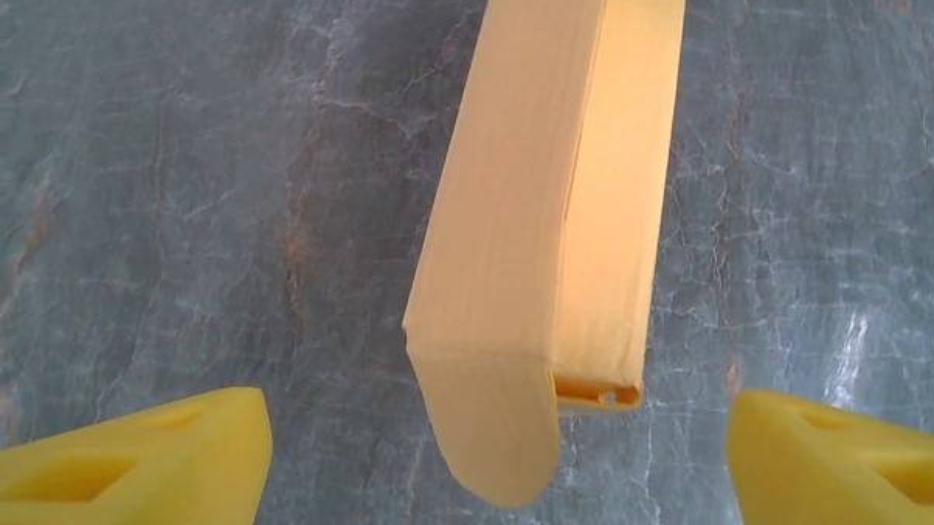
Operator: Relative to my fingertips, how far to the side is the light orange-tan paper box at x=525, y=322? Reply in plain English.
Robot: Relative to the jaws, the side-to-side position of the light orange-tan paper box is 0.5 cm right.
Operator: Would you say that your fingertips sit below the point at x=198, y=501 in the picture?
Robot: No.
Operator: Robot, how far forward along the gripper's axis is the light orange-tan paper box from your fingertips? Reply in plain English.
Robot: Depth-wise, along the approach, the light orange-tan paper box lies in front of the fingers by 1.6 cm.
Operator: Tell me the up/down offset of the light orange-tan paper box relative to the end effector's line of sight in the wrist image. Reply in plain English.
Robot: Looking through the wrist camera, the vertical separation between the gripper's forward line and the light orange-tan paper box is 0.6 cm up.
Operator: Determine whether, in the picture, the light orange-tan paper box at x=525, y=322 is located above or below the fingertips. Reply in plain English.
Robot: The light orange-tan paper box at x=525, y=322 appears above the fingertips in the picture.
